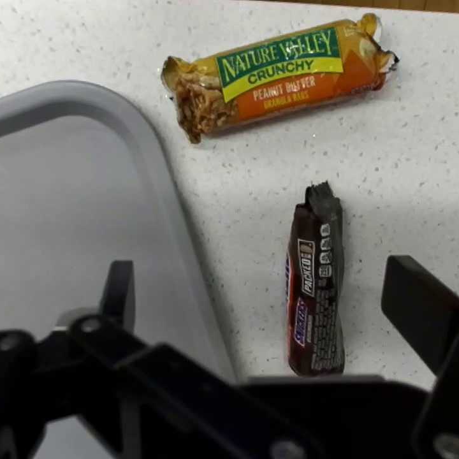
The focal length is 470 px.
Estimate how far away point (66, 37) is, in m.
0.275
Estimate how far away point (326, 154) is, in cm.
29.2
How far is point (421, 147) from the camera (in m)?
0.291
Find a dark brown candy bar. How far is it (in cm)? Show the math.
Pixel: (316, 356)
Opposite edges: (287, 279), (342, 278)
Size in the image = sqrt((342 - 287)**2 + (279 - 278)**2) = 55 px
Real size ~ 3.3 cm
Distance = focal length * real size / size in the image = 470 * 3.3 / 55 = 28.2 cm
